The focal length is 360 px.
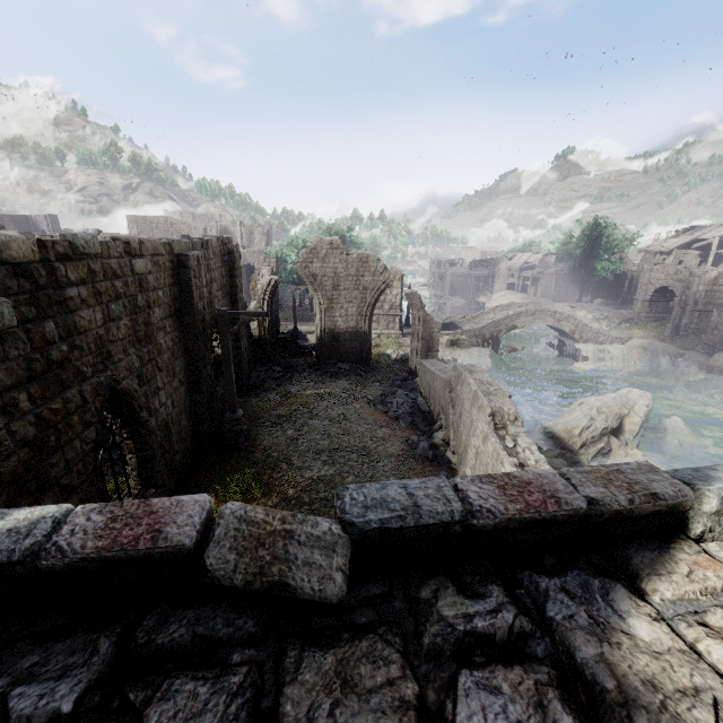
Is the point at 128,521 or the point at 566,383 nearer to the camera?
the point at 128,521

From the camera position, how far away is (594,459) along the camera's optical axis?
15266 millimetres

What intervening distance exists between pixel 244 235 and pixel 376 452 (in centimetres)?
6480

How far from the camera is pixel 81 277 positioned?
21.0 feet

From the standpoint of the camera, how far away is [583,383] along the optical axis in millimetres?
29594

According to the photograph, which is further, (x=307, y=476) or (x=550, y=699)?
(x=307, y=476)

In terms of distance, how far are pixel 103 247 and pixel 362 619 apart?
323 inches

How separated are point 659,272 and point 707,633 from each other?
162 ft

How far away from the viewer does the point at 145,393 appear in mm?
8484

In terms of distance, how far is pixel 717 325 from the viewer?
30.6 metres

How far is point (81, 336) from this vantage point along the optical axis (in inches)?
252

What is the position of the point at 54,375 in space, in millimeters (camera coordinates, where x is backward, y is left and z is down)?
(-5797, 4918, 226)

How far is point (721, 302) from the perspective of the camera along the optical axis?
34469 millimetres

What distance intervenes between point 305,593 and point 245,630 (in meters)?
0.25

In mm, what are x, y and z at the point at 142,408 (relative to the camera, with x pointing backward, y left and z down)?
(-8297, 5017, 1076)

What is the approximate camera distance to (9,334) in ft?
16.3

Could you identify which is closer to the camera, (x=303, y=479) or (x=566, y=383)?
(x=303, y=479)

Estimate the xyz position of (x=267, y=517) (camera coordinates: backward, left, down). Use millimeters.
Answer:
(-1487, 388, 644)

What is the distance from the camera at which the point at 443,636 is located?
1.32 metres

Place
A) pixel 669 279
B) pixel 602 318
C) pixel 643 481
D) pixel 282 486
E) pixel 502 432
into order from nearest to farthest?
pixel 643 481 < pixel 502 432 < pixel 282 486 < pixel 669 279 < pixel 602 318

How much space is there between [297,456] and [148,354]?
5.50 meters

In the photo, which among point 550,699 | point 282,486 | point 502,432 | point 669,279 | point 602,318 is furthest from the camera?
point 602,318

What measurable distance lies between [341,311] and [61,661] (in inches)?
813
